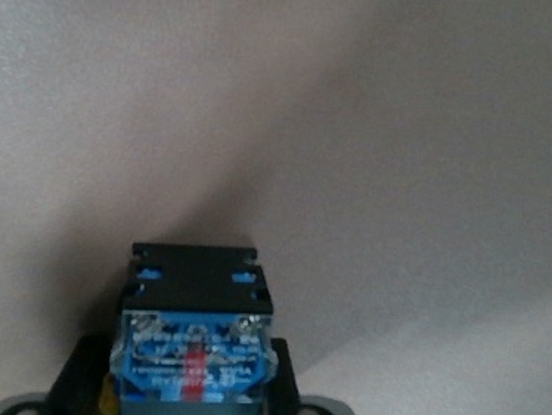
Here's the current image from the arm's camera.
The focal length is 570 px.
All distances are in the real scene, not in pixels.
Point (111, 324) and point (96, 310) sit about 0.6 centimetres from each other.
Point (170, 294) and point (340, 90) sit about 6.2 centimetres from each other.
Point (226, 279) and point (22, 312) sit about 5.7 centimetres from each other.
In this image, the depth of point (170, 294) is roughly 13.2 centimetres.
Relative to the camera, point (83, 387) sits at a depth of 13.4 centimetres.
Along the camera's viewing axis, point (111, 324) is 15.6 centimetres out.
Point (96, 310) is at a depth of 15.3 centimetres.
